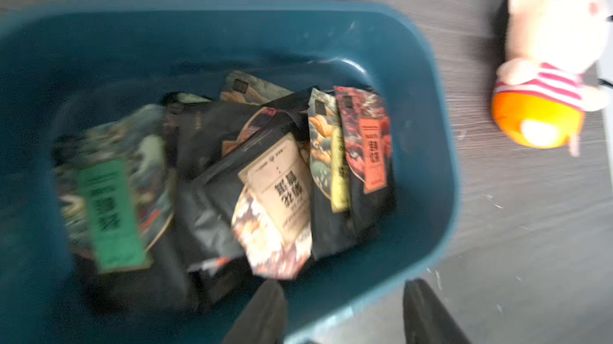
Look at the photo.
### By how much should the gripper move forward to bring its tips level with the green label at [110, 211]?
0.05 metres

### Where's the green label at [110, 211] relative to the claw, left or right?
left

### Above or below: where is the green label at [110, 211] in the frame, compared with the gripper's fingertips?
above

